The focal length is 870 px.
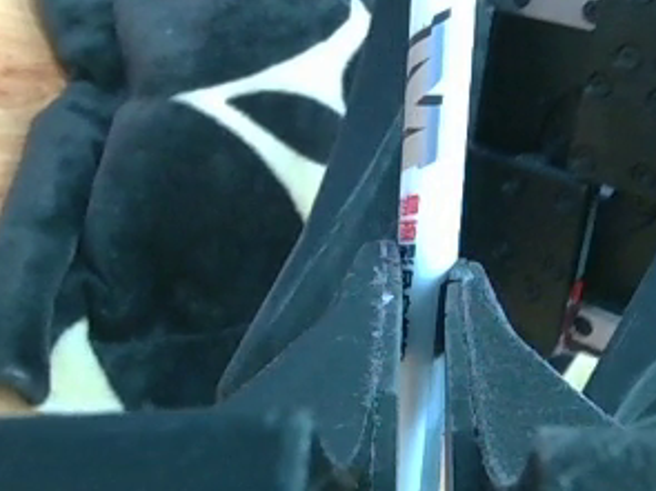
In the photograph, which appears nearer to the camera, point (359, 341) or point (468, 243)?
point (359, 341)

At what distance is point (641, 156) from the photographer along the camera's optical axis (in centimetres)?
18.9

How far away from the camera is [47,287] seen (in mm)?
344

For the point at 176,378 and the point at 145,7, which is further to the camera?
the point at 145,7

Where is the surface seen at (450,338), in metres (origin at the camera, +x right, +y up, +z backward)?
(0.015, -0.011, -0.106)

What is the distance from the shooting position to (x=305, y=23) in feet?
1.264

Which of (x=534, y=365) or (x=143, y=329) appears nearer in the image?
(x=534, y=365)

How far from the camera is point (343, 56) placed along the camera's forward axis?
0.382m

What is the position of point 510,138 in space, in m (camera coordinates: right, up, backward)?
(0.046, 0.027, -0.214)

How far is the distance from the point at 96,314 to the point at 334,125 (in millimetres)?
124

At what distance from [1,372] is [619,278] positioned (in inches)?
8.47

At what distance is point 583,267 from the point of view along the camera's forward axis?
210mm

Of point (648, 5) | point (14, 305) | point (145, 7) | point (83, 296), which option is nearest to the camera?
point (648, 5)

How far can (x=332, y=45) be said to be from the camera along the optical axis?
0.383 meters

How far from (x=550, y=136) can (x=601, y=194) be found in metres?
0.019

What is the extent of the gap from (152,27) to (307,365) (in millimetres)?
346

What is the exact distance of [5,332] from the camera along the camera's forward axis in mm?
324

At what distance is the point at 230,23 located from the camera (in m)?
0.391

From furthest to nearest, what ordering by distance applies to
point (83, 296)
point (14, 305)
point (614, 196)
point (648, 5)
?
point (83, 296)
point (14, 305)
point (614, 196)
point (648, 5)

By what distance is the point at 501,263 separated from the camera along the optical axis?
217mm

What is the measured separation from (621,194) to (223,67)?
8.75 inches

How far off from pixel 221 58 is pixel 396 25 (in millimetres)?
191

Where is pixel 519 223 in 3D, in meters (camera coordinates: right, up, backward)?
(0.047, 0.006, -0.211)
